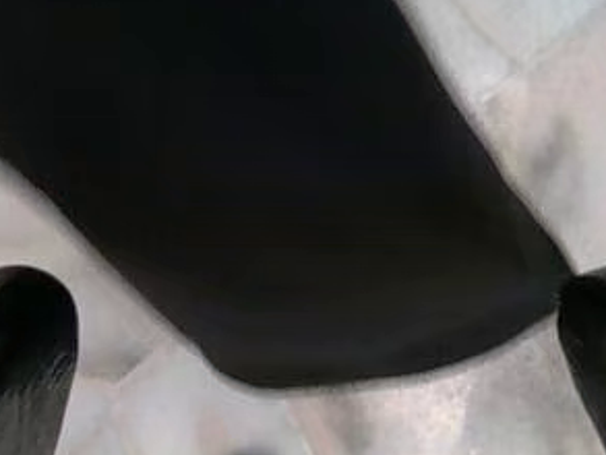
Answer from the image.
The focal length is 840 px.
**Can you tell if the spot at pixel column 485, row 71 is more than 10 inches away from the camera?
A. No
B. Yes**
B

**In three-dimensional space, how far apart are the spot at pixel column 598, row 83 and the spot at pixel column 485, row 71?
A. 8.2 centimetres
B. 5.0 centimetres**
A

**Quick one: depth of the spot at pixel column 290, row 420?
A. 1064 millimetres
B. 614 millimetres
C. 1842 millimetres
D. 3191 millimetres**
B

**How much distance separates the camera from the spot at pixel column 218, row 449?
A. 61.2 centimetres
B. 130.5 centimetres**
A

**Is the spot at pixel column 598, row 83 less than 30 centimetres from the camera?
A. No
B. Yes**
A

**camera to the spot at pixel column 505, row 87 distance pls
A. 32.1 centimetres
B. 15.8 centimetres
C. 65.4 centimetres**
C

